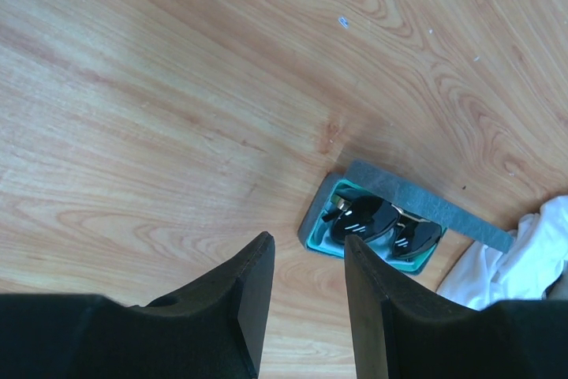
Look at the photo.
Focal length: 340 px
The off-center distance of the white cloth located at (559, 234) from the gripper centerline is 32cm to the right.
The white cloth located at (559, 234) is at a depth of 43cm.
